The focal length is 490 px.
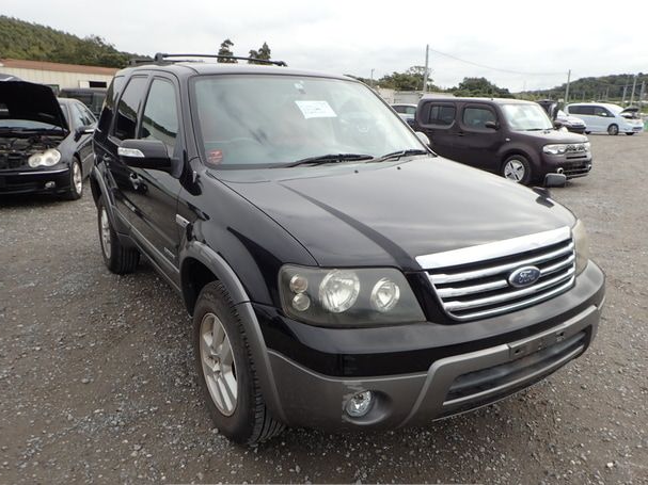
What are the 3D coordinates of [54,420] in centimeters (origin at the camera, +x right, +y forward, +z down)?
(-137, 252, 91)

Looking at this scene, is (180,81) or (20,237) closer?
(180,81)

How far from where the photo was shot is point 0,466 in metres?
2.20

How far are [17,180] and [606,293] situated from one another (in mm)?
7195

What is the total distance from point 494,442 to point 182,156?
86.2 inches

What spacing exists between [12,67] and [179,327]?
38280 mm

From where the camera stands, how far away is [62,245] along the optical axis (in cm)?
541

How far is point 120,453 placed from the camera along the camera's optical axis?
2.29 m

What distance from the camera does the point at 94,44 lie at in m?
73.4

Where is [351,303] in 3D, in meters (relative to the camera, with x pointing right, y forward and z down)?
(0.10, 1.79, 0.22)

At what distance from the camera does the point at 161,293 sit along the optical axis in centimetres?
408

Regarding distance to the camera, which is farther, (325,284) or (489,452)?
(489,452)

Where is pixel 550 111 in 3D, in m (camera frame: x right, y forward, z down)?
(9.31, 20.24, -5.40)

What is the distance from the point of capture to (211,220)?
7.49 feet

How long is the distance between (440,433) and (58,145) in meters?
7.17

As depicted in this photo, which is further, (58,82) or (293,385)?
(58,82)

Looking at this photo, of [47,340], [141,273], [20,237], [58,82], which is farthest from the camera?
[58,82]

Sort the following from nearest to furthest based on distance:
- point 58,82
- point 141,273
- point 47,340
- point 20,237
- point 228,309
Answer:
point 228,309 → point 47,340 → point 141,273 → point 20,237 → point 58,82

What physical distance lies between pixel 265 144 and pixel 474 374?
5.37 feet

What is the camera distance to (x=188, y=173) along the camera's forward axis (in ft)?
8.57

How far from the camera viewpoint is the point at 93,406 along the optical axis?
2634 millimetres

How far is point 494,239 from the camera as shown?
78.2 inches

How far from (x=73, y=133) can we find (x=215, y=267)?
6.81m
